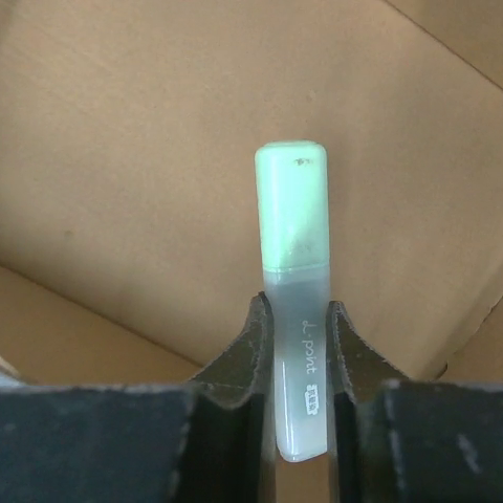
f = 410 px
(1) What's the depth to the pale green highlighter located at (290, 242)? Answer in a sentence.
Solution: Looking through the camera, the pale green highlighter located at (290, 242) is about 13.1cm away.
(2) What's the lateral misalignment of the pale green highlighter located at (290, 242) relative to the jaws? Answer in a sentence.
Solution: Laterally, the pale green highlighter located at (290, 242) lies away from the gripper tips by 0.4cm to the left.
